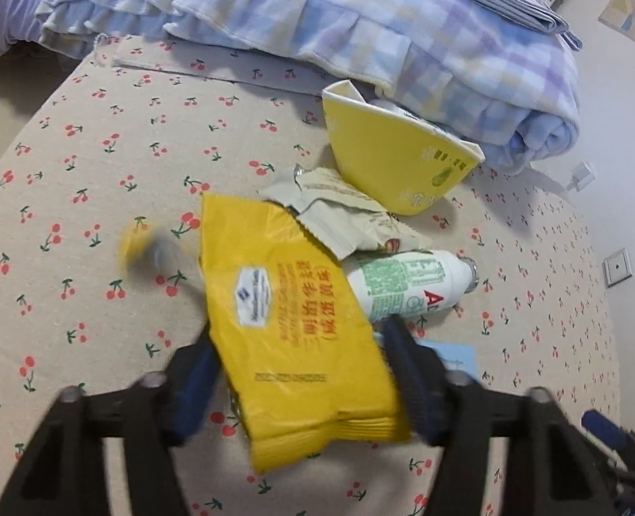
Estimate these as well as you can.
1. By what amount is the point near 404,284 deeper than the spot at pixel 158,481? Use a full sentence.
From the viewpoint, the point near 404,284 is farther than the spot at pixel 158,481 by approximately 11.3 cm.
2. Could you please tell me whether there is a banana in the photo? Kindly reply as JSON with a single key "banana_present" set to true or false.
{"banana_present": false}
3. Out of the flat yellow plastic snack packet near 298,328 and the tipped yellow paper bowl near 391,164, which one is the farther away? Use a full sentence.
Comparing the tipped yellow paper bowl near 391,164 and the flat yellow plastic snack packet near 298,328, the more distant object is the tipped yellow paper bowl.
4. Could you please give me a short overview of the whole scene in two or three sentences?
Several items, including a yellow packet, a crumpled wrapper, a white tube-like item with green print and a yellow paper bowl, are gathered on a cherry-print fabric. Two dark gripper fingers reach in from the bottom, on either side of the yellow packet. Folded plaid bedding in blue and white lies behind the items, next to a pale wall.
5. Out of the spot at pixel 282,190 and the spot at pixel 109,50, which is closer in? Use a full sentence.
Of the spot at pixel 109,50 and the spot at pixel 282,190, the one nearer the lens is the spot at pixel 282,190.
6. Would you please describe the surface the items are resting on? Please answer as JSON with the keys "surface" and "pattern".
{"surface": "light beige fabric", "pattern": "small red cherries with green leaves"}
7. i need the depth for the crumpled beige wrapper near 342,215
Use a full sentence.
The camera depth at the crumpled beige wrapper near 342,215 is 15.7 cm.
